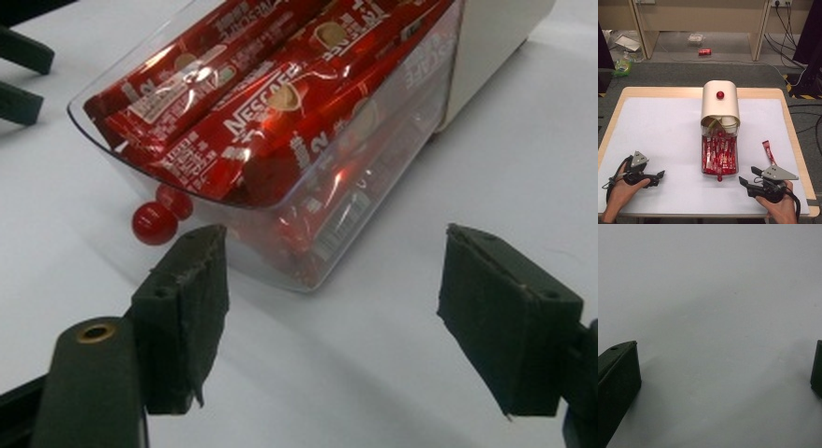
The little red ball knob at (154, 224) appears at a camera distance of 15.4 centimeters.
Along the camera's viewing axis, the spot at (272, 255) is 15.2 centimeters out.
Measured from the camera, the spot at (297, 23) is 20.6 centimeters away.
The distance between the lens and the spot at (406, 287) is 16.3 centimeters.
From where the picture was taken, the spot at (437, 353) is about 14.4 centimeters away.
The spot at (464, 138) has a depth from the camera of 22.3 centimeters.
The segment joining the little red ball knob at (154, 224) and the spot at (464, 138) has a length of 16.7 centimeters.
